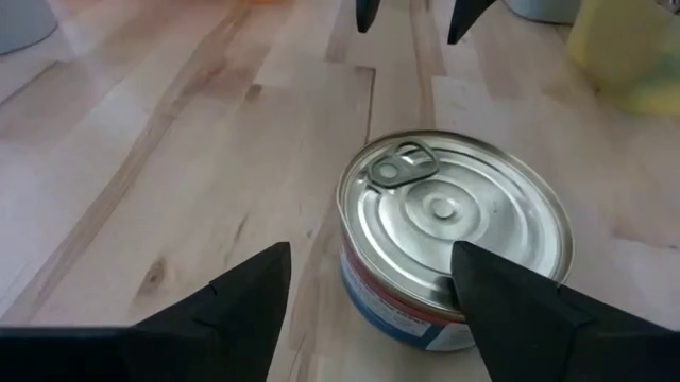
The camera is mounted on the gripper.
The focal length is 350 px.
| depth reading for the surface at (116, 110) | 216 mm. |
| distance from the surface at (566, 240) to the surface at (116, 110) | 251 mm. |
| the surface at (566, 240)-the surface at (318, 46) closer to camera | The surface at (566, 240). |
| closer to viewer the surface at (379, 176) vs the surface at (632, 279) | The surface at (379, 176). |
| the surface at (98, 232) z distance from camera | 157 mm. |
